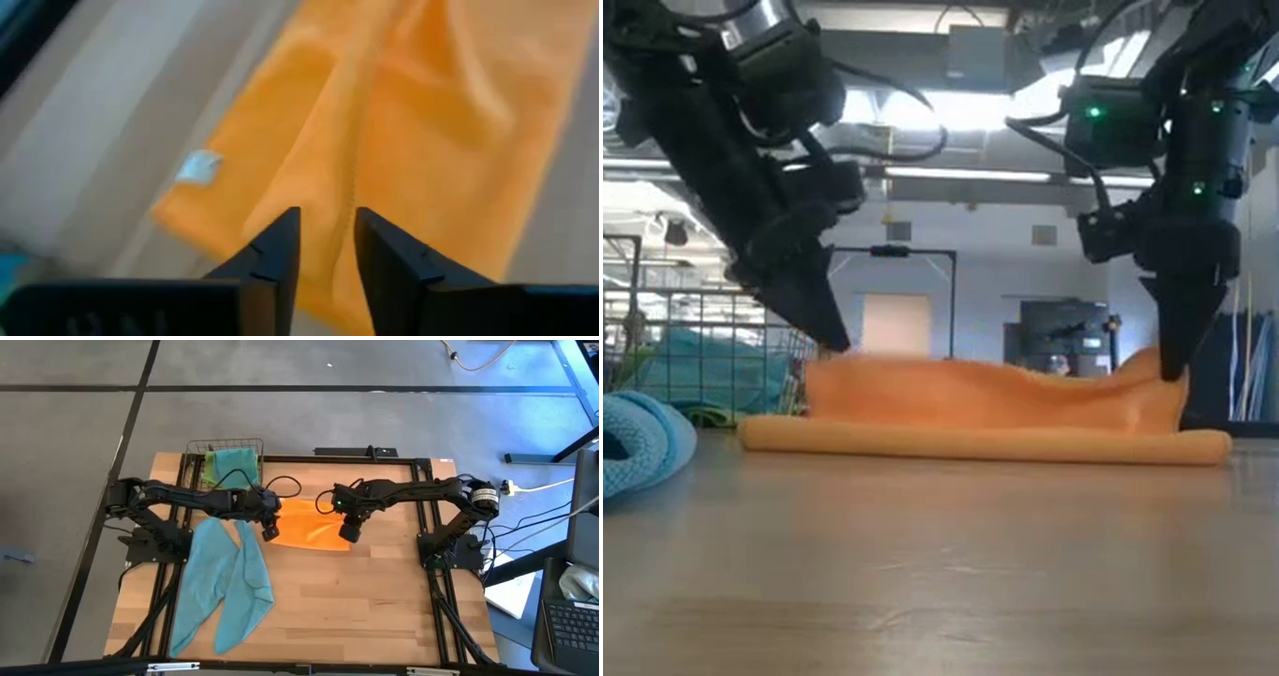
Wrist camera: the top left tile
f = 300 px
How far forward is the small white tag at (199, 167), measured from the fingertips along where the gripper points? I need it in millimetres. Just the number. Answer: 81
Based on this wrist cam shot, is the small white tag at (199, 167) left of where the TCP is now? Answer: yes
